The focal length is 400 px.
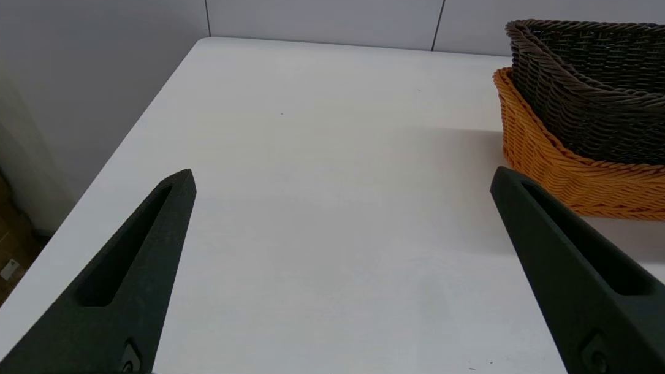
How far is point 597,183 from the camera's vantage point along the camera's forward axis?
1.180 ft

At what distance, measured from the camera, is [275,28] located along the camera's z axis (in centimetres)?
67.5

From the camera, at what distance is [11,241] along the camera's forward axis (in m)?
0.928

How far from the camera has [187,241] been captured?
344 millimetres

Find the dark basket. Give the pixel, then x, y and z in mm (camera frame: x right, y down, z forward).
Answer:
(608, 93), at (223, -76, 327)

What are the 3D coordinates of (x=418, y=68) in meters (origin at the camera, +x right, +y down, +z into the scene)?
(0.139, -0.190, 0.648)

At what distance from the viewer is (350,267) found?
0.342m

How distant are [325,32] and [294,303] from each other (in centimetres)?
51.5

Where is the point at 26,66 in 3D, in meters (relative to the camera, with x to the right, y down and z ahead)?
(-0.565, -0.222, 0.710)

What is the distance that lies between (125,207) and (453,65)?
1.798 feet

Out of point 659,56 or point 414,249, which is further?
point 659,56

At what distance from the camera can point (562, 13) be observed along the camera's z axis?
0.671 meters

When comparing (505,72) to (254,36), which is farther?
(254,36)

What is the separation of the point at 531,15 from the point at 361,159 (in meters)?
0.446

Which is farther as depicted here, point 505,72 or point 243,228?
point 505,72

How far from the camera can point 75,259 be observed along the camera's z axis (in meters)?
0.317

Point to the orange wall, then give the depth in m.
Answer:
[571,179], 0.365 m

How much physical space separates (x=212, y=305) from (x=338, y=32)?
53.1 centimetres

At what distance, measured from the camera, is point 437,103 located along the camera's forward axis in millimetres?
570
